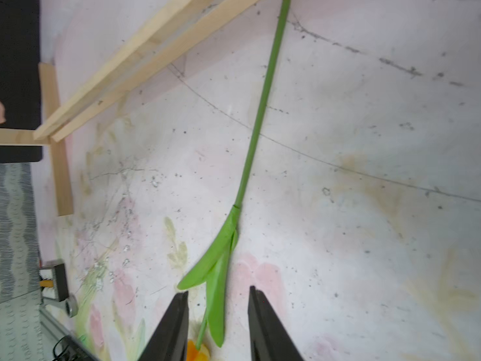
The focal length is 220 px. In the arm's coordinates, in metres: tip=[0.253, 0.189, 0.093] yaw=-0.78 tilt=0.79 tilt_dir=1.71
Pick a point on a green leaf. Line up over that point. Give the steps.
Green leaf: at (193, 278)
Where the gripper would land: (286, 253)
Gap right in the picture ≈ -0.091 m
Gap up in the picture ≈ -0.044 m
Picture right, in the arm's axes = (cos(yaw), sin(yaw)) = (cos(-0.78), sin(-0.78)) = (0.711, -0.703)
Picture up, in the arm's axes = (-sin(yaw), cos(yaw)) = (0.703, 0.711)
Move = gap right × picture right + gap up × picture up = -0.091 × (0.711, -0.703) + (-0.044) × (0.703, 0.711) = (-0.096, 0.033) m
Target = tip + move = (0.253, 0.189) + (-0.096, 0.033) = (0.157, 0.222) m
Length of the move = √((-0.096)² + 0.033²) = 0.102 m
Already lined up (within 0.02 m)? 0.102 ≥ 0.02, so no
